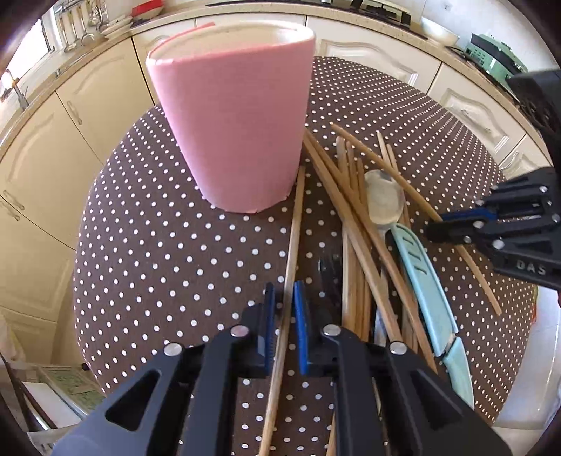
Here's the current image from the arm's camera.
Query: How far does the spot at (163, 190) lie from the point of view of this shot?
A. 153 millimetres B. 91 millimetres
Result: A. 153 millimetres
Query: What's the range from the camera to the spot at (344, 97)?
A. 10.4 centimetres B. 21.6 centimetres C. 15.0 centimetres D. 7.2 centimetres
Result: B. 21.6 centimetres
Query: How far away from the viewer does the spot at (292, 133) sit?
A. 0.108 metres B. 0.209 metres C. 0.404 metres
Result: A. 0.108 metres
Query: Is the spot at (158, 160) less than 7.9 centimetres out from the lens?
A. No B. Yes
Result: A. No
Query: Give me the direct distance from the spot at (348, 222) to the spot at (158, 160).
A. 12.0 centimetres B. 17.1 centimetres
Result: B. 17.1 centimetres
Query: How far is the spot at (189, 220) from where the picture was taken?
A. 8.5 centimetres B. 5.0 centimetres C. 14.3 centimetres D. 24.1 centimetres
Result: C. 14.3 centimetres
